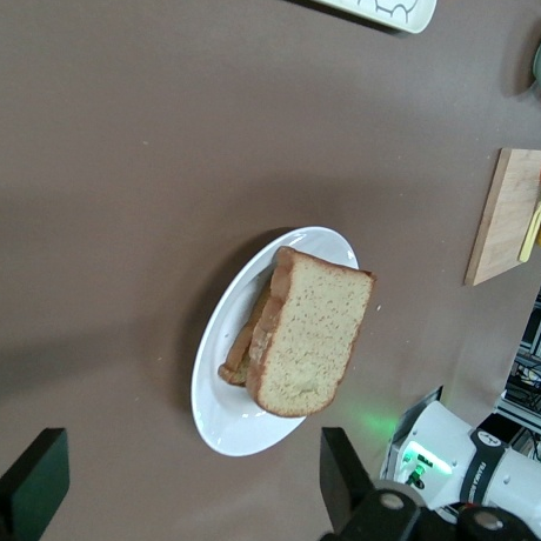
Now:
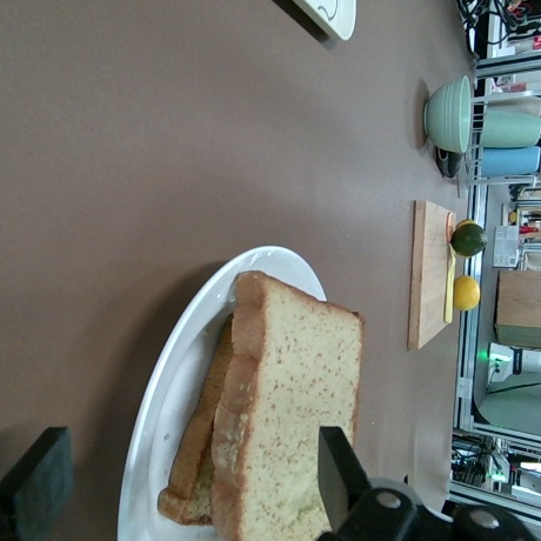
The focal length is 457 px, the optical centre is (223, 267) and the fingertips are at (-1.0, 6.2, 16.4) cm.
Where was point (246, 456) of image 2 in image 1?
[267, 356]
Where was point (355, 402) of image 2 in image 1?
[356, 333]
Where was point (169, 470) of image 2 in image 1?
[227, 354]
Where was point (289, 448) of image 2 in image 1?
[298, 355]
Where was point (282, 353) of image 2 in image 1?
[301, 299]
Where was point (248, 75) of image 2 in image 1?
[312, 91]
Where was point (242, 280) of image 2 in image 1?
[281, 252]
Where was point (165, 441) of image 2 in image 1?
[225, 338]
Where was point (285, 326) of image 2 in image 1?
[306, 283]
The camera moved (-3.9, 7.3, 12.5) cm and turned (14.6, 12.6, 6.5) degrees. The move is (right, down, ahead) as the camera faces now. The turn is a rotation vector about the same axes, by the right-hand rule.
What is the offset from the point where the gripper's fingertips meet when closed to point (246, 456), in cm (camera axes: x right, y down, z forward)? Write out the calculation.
Match in image 1: (267, 356)
Lens distortion: small
With the camera's turn undone = (267, 356) rotated by (-14.6, -12.6, -6.5) degrees = (183, 486)
Shift in x = 183 − 246 = -63 px
Pixels from centre = 183 − 223 = -40 px
Depth = (focal length × move right − pixels from centre × move ahead) / shift = (457 × (-3.9) − (-40) × 12.5) / (-63) = (-1782.3 − (-500)) / (-63) = -1282.3 / (-63) = 20.4 cm
Right of the camera = (x − centre x) × depth / focal length = (246 − 223) × 20.4 / 457 = 1.0 cm
Down from the camera = (y − centre y) × depth / focal length = (456 − 267) × 20.4 / 457 = 8.4 cm
Offset = (right, down, depth) − fingertips = (1.0, 8.4, 20.4) − (-1.0, 6.2, 16.4) = (2.0, 2.2, 4.0) cm
Would the fingertips close on that exact spot? no
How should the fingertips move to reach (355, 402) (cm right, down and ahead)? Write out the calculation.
Match in image 1: (356, 333)
Lens distortion: small
With the camera's turn undone = (356, 333) rotated by (-14.6, -12.6, -6.5) degrees = (270, 443)
Shift in x = 270 − 355 = -85 px
Pixels from centre = 270 − 223 = 47 px
Depth = (focal length × move right − pixels from centre × move ahead) / shift = (457 × (-3.9) − 47 × 12.5) / (-85) = (-1782.3 − 587.5) / (-85) = -2369.8 / (-85) = 27.9 cm
Right of the camera = (x − centre x) × depth / focal length = (355 − 223) × 27.9 / 457 = 8.1 cm
Down from the camera = (y − centre y) × depth / focal length = (402 − 267) × 27.9 / 457 = 8.2 cm
Offset = (right, down, depth) − fingertips = (8.1, 8.2, 27.9) − (-1.0, 6.2, 16.4) = (9.1, 2.0, 11.5) cm
Would the fingertips close on that exact spot? no
